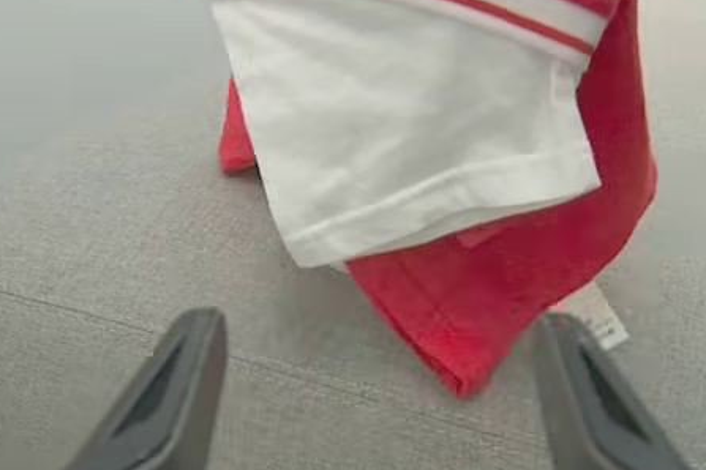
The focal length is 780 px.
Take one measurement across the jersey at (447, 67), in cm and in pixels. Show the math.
True size ~ 15.0 cm
Endpoints: (232, 78), (637, 59)
Apparent size = sqrt((637 - 232)**2 + (78 - 59)**2) = 405 px
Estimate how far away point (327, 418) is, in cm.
35.2
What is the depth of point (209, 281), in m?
0.398
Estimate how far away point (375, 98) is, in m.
0.276
